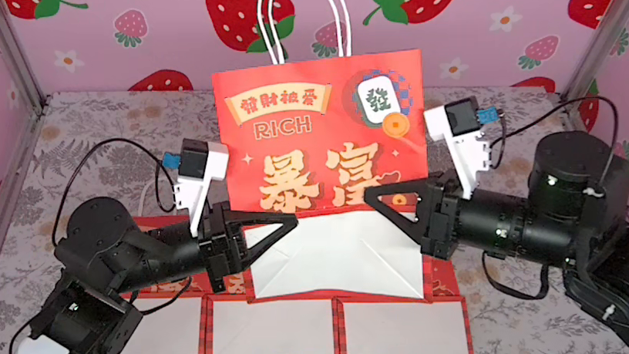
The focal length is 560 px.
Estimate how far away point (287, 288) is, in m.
0.63
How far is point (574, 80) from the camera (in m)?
1.23
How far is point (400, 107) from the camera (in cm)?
55.1
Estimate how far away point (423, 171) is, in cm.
56.7
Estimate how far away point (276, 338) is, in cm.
88.5
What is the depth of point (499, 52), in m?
1.19
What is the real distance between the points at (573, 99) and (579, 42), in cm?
15.2
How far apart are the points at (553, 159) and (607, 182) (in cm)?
4.3
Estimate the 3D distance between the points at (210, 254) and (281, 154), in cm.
12.4
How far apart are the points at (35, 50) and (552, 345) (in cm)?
110.1
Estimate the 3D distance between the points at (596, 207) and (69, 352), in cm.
46.4
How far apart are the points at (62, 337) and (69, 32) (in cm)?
77.0
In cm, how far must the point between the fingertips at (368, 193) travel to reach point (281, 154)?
10.2
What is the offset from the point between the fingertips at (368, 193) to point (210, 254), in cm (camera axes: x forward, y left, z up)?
-5.0, 16.1, -5.6
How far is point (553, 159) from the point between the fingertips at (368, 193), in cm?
19.3
